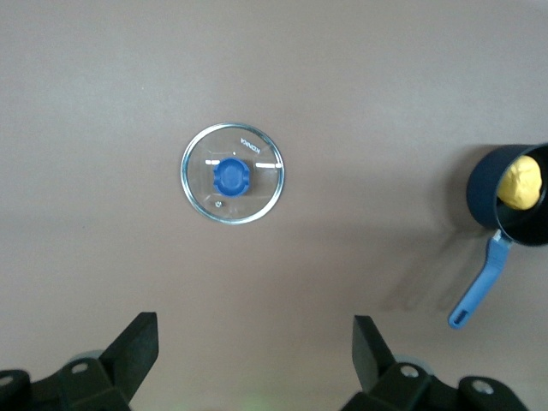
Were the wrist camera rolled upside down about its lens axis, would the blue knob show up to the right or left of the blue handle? right
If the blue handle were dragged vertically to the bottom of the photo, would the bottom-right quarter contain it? yes
